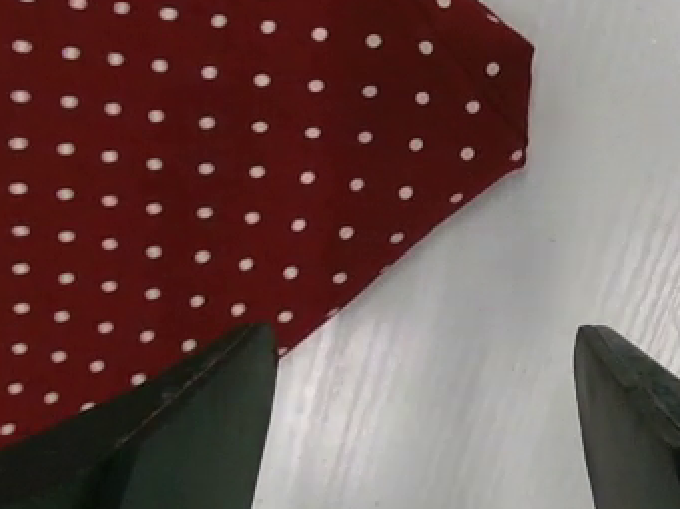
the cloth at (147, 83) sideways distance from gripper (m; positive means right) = -0.070
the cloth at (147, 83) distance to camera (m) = 0.194
